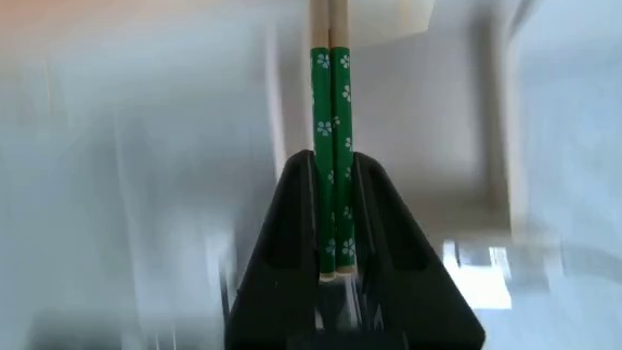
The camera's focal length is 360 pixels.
Q1. Depth estimate for the surface at (378, 138), please. [mm]
A1. 644

Q2. I want to know how far the surface at (455, 82) is from the camera. [mm]
A2. 591

Q3. Say how far the surface at (378, 138) is from the surface at (419, 196). [mm]
A3. 129

Q4. Checking: how far is the surface at (426, 132) from my camera right now (mm)?
A4. 620

Q5. How far back from the lens is the surface at (450, 119) (mm)?
A5. 604

Q6. Distance of the surface at (373, 76) from camera < 1200 millimetres?
A6. Yep

